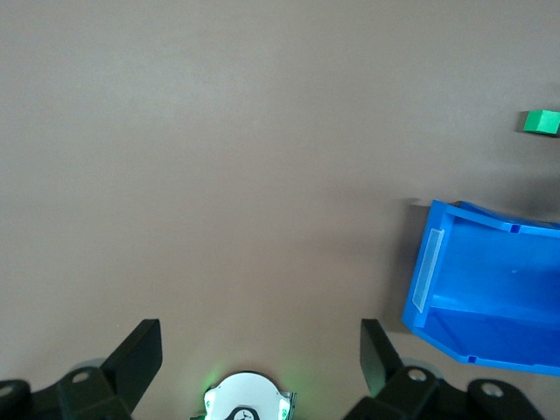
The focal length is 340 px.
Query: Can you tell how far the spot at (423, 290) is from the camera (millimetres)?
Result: around 621 millimetres
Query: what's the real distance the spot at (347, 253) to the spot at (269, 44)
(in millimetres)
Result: around 409 millimetres
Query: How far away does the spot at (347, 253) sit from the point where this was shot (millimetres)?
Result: around 667 millimetres
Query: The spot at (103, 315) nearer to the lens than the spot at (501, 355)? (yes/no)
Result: no
